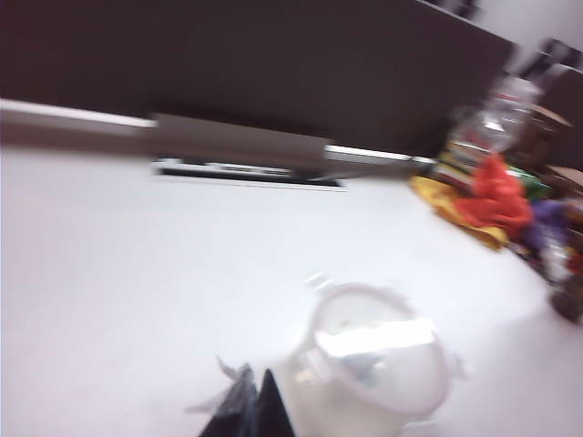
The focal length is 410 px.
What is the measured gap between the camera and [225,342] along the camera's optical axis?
0.453m

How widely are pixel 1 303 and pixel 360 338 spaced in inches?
14.48

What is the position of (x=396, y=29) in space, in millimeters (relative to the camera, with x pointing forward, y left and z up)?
(762, -179, 349)

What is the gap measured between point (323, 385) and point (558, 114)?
1093mm

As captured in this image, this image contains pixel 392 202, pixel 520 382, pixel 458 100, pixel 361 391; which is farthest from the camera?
pixel 458 100

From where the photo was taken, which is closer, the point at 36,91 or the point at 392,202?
the point at 36,91

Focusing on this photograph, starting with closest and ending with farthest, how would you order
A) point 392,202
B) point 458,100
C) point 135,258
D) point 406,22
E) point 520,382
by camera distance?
point 135,258
point 520,382
point 406,22
point 392,202
point 458,100

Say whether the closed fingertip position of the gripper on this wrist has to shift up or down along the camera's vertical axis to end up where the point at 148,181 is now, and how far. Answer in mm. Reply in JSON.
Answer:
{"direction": "up", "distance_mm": 95}

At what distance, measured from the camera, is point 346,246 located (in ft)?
2.251

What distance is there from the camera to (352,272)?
637mm

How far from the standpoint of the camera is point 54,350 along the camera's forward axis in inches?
14.94

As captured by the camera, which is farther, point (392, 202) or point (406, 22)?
point (392, 202)

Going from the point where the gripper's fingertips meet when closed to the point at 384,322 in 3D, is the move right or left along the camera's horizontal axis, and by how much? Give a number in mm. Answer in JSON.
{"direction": "right", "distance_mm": 111}

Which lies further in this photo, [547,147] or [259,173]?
[547,147]

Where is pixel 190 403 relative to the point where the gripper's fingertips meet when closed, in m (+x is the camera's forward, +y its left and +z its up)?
(0.292, 0.092, -0.134)

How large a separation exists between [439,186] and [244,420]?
3.146 ft

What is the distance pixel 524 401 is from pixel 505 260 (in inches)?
14.35

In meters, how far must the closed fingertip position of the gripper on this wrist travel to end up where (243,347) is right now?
0.380

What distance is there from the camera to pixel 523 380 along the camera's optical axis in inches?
23.31

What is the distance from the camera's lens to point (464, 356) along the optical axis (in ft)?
1.916

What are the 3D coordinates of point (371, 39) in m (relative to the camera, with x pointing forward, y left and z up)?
(0.755, -0.131, 0.328)

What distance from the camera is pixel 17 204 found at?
496 millimetres

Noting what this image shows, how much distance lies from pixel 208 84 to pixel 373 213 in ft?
1.265

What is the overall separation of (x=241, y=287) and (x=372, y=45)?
0.515 metres

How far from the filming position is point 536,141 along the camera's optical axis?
1.031m

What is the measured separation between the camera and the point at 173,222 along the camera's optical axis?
1.882ft

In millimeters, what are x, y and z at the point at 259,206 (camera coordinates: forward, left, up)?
(682, 66, 22)
